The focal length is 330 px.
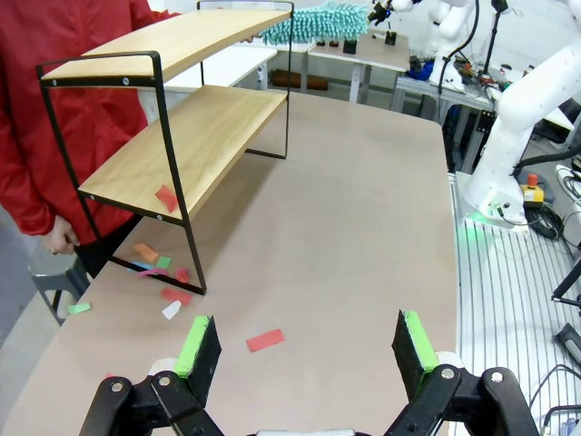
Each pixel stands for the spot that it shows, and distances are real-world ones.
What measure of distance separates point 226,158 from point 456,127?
230.3 cm

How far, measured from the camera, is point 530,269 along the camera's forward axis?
0.73 m

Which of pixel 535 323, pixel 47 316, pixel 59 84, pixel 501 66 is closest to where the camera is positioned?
pixel 59 84

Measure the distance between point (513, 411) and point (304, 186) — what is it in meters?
0.64

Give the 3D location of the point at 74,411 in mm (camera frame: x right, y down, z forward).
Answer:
(-306, 260, 329)

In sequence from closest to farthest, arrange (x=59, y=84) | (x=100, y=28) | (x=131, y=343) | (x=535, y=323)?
(x=59, y=84)
(x=131, y=343)
(x=100, y=28)
(x=535, y=323)

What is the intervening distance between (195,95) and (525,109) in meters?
0.74

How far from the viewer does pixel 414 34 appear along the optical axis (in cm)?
260.5

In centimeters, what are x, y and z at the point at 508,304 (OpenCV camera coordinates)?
(50.5, 19.2, 65.2)

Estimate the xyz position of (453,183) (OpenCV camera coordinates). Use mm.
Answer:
(508, -131, 974)

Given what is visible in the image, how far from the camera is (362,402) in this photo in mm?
383

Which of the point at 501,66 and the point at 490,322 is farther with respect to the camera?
the point at 501,66

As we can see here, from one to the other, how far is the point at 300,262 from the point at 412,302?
0.20 meters

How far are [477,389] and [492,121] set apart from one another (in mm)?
2097

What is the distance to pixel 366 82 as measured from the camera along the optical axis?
8.499ft

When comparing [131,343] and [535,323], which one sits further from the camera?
[535,323]

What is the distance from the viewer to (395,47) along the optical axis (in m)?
2.09

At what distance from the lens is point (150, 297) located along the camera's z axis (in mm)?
479

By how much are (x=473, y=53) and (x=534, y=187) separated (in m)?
2.07

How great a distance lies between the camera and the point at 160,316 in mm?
458

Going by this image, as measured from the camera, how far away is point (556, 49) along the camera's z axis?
7.118 feet

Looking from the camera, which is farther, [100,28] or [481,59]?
[481,59]

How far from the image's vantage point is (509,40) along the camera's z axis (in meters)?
2.33
